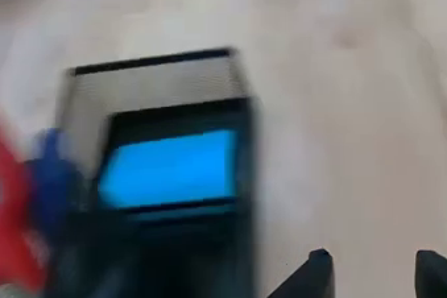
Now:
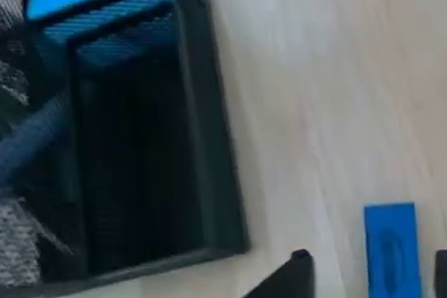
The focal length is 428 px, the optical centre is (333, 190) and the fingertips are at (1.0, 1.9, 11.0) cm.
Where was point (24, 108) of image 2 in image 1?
[97, 280]
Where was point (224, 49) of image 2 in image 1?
[260, 227]
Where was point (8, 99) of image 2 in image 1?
[91, 272]
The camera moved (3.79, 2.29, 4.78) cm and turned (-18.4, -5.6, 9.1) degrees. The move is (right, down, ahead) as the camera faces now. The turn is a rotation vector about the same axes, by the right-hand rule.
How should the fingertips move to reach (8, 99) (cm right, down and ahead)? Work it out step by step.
Same point in image 1: (91, 272)
Lens distortion: small
With the camera's turn undone = (91, 272) rotated by (18.4, 5.6, -9.1) degrees = (152, 165)
Parallax in x = 152 - 8 = 144 px
Pixels from centre = 152 - 333 = -181 px
Depth = (focal length × move right - pixels from centre × move ahead) / parallax = (428 × 3.79 - (-181) × 4.78) / 144 = (1622.12 - (-865.18)) / 144 = 2487.3 / 144 = 17.3 cm
Right of the camera = (x - centre x) × depth / focal length = (8 - 333) × 17.3 / 428 = -13.1 cm
Down from the camera = (y - centre y) × depth / focal length = (99 - 190) × 17.3 / 428 = -3.7 cm
From the fingertips = (right, down, depth) - fingertips = (-13.1, -3.7, 17.3) - (1.0, 1.9, 11.0) = (-14.1, -5.6, 6.3) cm
Between the fingers? no
